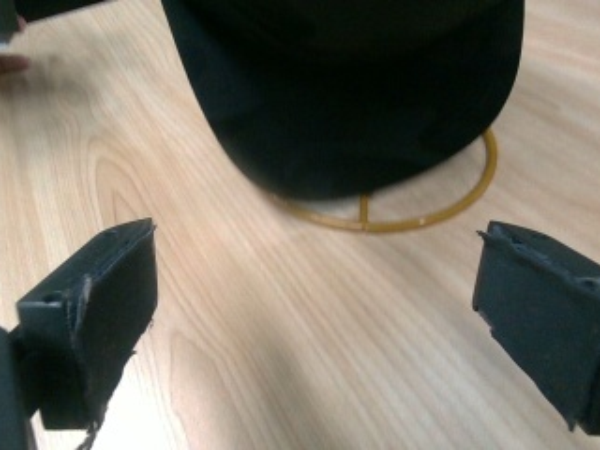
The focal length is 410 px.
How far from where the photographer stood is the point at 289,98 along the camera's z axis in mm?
189

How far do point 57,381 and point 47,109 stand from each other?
1.040 ft

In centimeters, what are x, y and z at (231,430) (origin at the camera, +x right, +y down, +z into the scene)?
(-2.7, 8.0, 15.8)

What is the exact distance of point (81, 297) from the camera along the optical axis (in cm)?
6.3

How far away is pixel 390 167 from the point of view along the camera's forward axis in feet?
0.740

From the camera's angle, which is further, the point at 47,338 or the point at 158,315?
the point at 158,315

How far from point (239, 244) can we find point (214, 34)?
10.2cm

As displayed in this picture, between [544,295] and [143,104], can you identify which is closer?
[544,295]

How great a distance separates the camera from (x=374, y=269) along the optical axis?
205mm

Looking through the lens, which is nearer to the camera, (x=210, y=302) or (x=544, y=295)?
(x=544, y=295)

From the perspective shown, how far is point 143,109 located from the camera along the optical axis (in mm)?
304

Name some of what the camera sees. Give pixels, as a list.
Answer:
- ring (441, 214)
- brim (347, 94)

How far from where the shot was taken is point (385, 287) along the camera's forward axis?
0.649 ft

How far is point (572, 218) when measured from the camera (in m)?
0.223

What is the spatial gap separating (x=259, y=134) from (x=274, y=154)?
1.3 cm

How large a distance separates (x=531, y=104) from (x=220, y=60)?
22.7 centimetres

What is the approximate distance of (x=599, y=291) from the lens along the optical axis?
0.067m

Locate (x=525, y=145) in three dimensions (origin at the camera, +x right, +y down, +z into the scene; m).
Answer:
(0.141, -0.050, 0.262)
